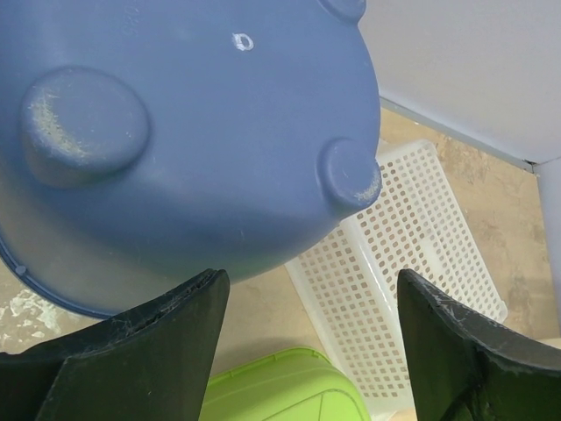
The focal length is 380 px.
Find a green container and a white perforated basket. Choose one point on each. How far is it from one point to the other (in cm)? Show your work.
Green container: pixel (287, 386), depth: about 34.9 cm
White perforated basket: pixel (408, 232), depth: about 44.8 cm
Difference across the image: about 19.1 cm
Depth difference = 44.8 - 34.9 = 9.9 cm
Distance = sqrt(difference across the image^2 + depth difference^2) = sqrt(19.1^2 + 9.9^2) = 21.5 cm
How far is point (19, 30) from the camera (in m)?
0.12
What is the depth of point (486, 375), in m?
0.07
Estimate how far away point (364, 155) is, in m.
0.19
